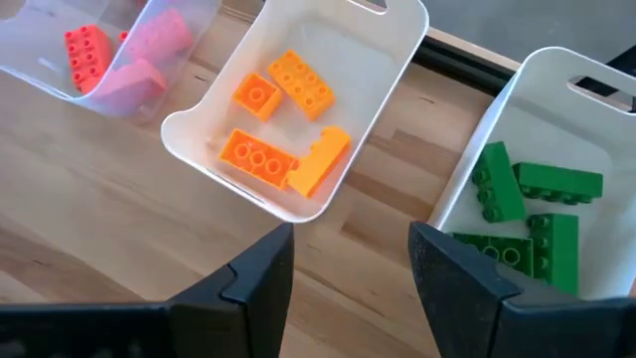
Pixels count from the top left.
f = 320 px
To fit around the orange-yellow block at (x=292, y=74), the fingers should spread 3.1 centimetres.
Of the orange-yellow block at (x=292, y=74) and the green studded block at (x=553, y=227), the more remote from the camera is the orange-yellow block.
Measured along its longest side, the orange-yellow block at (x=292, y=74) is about 6.6 centimetres.
